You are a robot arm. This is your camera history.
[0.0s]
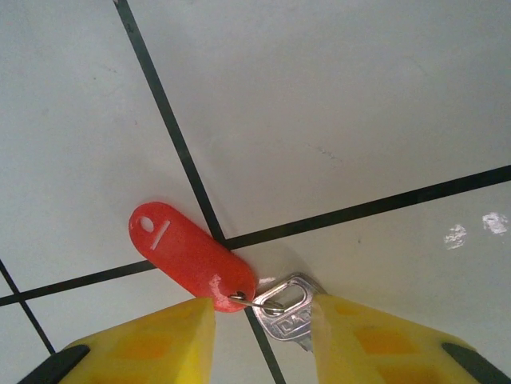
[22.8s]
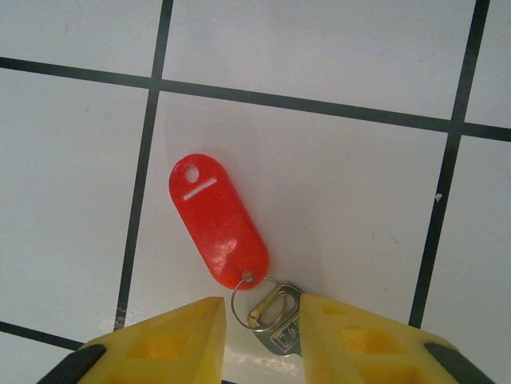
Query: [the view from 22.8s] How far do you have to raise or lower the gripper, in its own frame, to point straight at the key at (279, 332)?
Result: down: 1.6 cm
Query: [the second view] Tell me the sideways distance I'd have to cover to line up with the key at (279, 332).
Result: right: 0.6 cm
